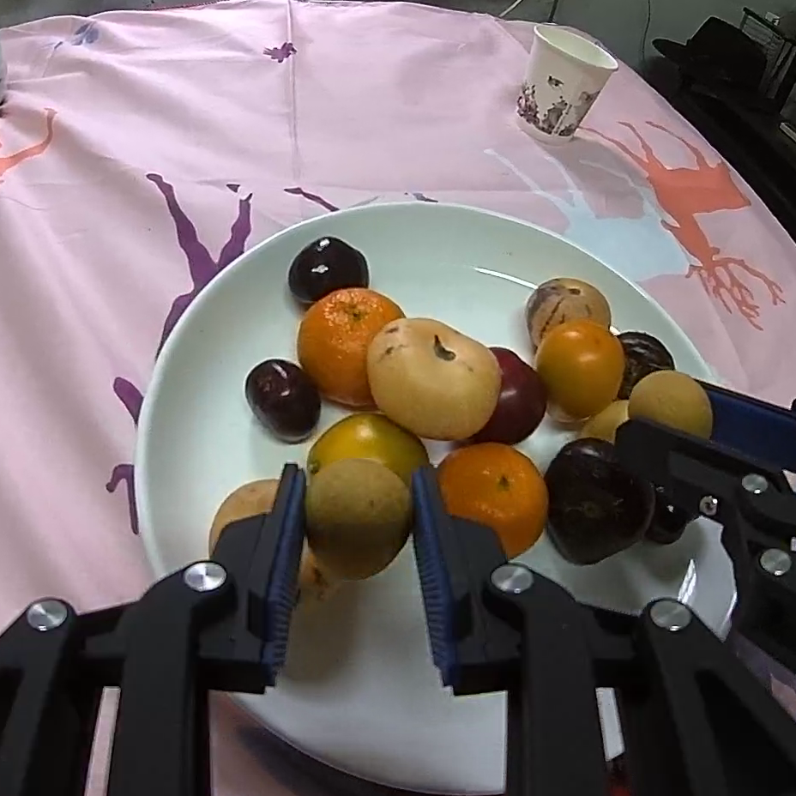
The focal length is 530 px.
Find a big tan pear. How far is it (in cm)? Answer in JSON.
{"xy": [432, 376], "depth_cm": 16.5}
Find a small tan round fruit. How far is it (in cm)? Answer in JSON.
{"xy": [359, 518], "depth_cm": 11.1}
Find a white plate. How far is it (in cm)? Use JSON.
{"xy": [443, 246], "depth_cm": 26.0}
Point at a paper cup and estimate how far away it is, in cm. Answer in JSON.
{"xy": [567, 83], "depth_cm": 33.8}
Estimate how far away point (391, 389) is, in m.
0.166
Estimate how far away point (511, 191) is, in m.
0.332
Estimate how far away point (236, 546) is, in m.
0.091
